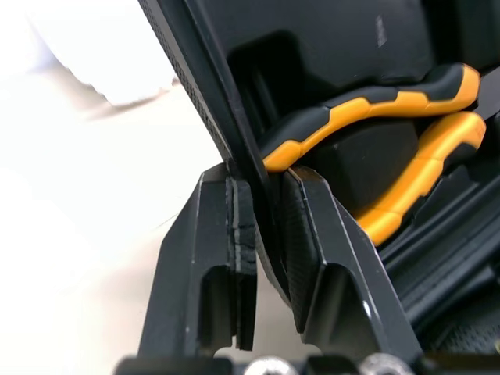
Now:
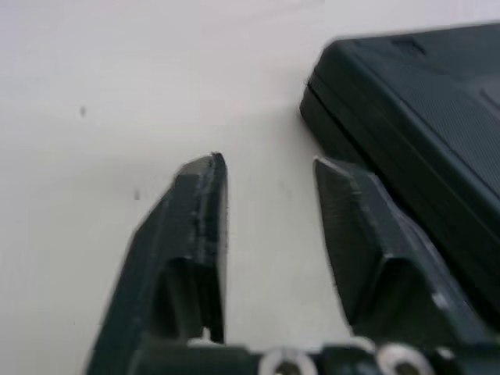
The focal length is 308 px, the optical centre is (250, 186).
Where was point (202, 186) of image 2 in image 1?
on the gripper
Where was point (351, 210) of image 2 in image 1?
on the gripper
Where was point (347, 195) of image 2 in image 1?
on the gripper
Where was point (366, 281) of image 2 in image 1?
on the gripper
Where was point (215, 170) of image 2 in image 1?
on the gripper
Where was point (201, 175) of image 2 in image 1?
on the gripper
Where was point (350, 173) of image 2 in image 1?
on the gripper
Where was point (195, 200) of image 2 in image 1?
on the gripper
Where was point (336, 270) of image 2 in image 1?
on the gripper
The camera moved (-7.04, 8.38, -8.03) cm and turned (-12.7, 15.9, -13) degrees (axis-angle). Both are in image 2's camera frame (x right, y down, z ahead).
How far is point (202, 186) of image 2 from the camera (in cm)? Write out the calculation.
Same point in image 1: it moves with the camera, so can't triangulate
Depth by eye: about 7.0 cm
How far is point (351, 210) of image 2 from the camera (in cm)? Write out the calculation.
Same point in image 1: it moves with the camera, so can't triangulate
Depth by eye: about 6.8 cm
